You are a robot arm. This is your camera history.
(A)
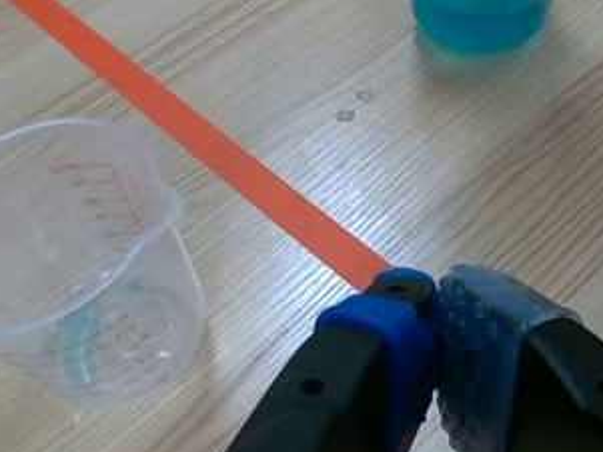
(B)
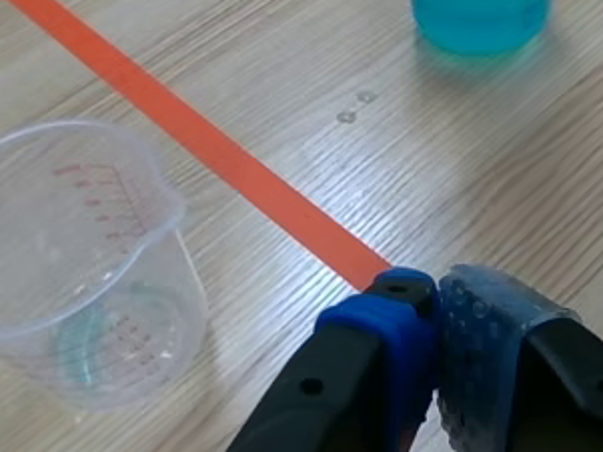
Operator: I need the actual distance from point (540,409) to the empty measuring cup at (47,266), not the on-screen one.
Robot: 30.2 cm
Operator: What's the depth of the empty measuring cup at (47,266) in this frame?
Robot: 35.1 cm
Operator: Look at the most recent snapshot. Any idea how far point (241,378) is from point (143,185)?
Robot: 9.2 cm
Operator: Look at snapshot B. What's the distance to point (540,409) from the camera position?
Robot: 8.1 cm
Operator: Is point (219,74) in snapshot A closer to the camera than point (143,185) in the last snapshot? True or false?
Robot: false
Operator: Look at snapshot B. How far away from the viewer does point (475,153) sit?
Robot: 39.0 cm
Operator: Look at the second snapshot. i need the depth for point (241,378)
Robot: 33.2 cm
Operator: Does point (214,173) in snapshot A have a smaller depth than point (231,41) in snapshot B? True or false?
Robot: true
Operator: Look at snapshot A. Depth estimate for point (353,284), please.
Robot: 35.2 cm
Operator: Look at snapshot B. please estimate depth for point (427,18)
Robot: 42.2 cm
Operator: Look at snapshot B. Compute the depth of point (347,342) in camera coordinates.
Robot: 8.6 cm
